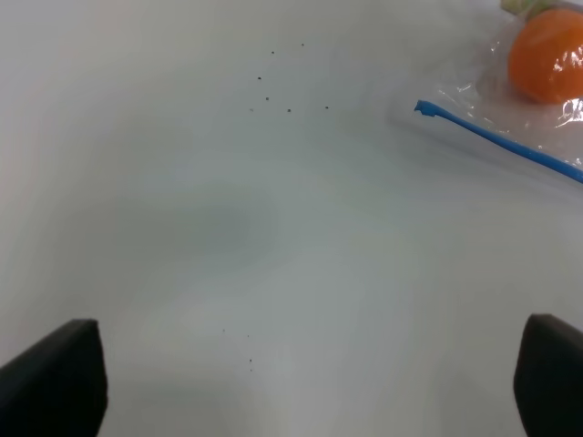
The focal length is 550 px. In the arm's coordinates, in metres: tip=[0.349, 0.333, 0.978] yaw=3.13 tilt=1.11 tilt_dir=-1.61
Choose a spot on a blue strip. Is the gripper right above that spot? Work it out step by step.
Blue strip: pixel (430, 109)
Spot straight below the gripper: below the picture
Gap right in the picture ≈ 0.118 m
Gap up in the picture ≈ 0.301 m
Picture right, in the arm's axes = (cos(yaw), sin(yaw)) = (cos(3.13), sin(3.13)) = (-1.000, 0.012)
Picture up, in the arm's axes = (-sin(yaw), cos(yaw)) = (-0.012, -1.000)
Move = gap right · picture right + gap up · picture up = 0.118 · (-1.000, 0.012) + 0.301 · (-0.012, -1.000) = (-0.122, -0.300) m
New position = tip + move = (0.349, 0.333) + (-0.122, -0.300) = (0.227, 0.033) m
Distance to move = √((-0.122)² + (-0.300)²) = 0.324 m
Lined up (within 0.02 m)? 0.324 ≥ 0.02, so no
